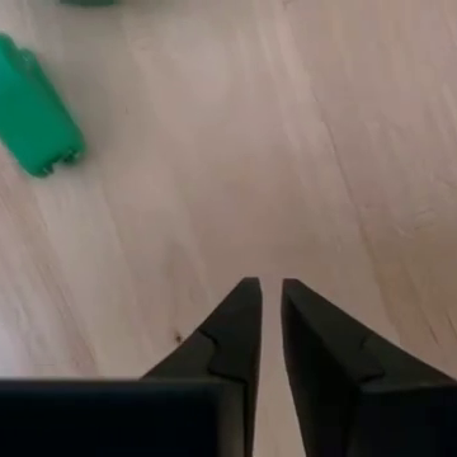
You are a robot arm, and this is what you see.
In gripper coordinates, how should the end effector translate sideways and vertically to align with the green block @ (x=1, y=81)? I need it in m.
left: 0.075 metres, then up: 0.054 metres
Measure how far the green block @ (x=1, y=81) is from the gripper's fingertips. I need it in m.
0.096 metres
